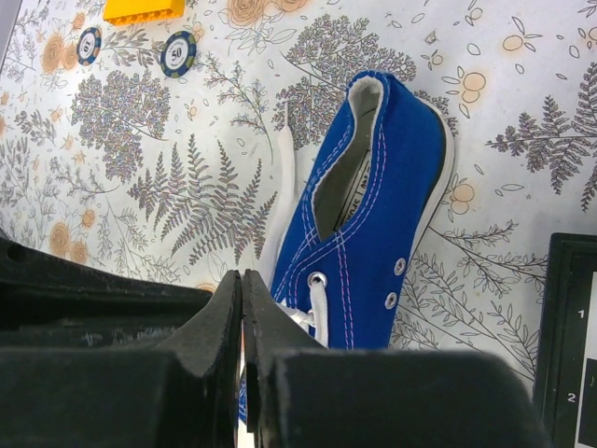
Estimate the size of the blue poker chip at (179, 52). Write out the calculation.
Actual size ≈ 3.9 cm
Edges: (169, 77), (188, 33)
Size in the image = √((188 − 169)² + (77 − 33)²) = 48 px
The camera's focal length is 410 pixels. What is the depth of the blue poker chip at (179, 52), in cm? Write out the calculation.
Distance = focal length × actual size ÷ size in the image = 410 × 3.9 ÷ 48 = 33.3 cm
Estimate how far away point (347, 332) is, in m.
0.19
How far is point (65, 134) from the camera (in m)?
0.44
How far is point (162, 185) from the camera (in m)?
0.35
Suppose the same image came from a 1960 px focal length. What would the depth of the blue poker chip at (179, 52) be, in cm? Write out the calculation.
Distance = focal length × actual size ÷ size in the image = 1960 × 3.9 ÷ 48 = 159.2 cm
